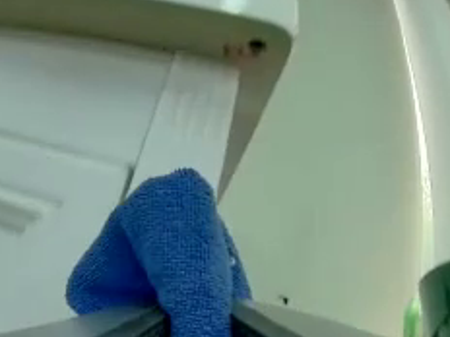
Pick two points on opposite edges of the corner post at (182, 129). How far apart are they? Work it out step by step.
Actual size ≈ 5.1 cm
Endpoints: (152, 120), (226, 144)
Apparent size = √((226 - 152)² + (144 - 120)²) = 78 px
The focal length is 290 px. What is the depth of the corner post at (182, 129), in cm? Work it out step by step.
Distance = focal length · actual size / apparent size = 290 · 5.1 / 78 = 19.0 cm
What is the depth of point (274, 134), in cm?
95.8
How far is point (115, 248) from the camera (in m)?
0.105
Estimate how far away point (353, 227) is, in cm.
85.9
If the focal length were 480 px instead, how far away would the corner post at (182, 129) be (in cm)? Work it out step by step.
Distance = focal length · actual size / apparent size = 480 · 5.1 / 78 = 31.4 cm
